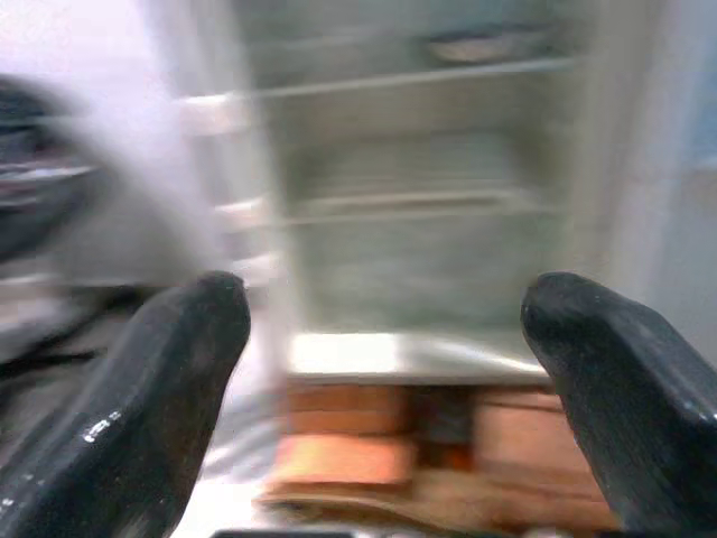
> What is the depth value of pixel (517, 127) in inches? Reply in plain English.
In camera coordinates, pixel (517, 127) has a depth of 27.7 inches.
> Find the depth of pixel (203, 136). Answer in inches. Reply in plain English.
The distance between the lens and pixel (203, 136) is 19.2 inches.
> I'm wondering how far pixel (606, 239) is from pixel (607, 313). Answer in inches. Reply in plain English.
The actual distance between pixel (607, 313) and pixel (606, 239) is close to 15.1 inches.
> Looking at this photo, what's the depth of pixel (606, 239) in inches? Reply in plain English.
The camera sees pixel (606, 239) at a depth of 16.1 inches.
